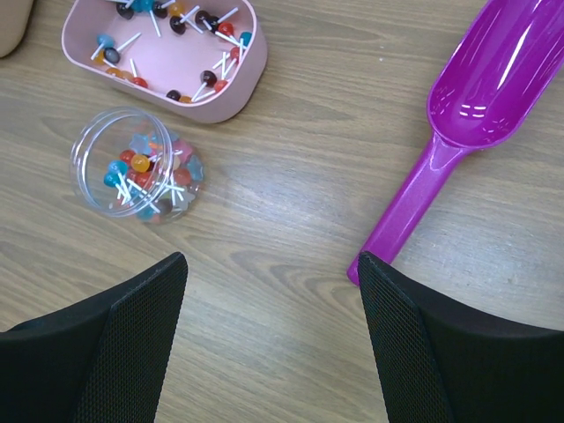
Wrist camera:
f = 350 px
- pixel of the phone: not in this picture
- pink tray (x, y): column 225, row 97
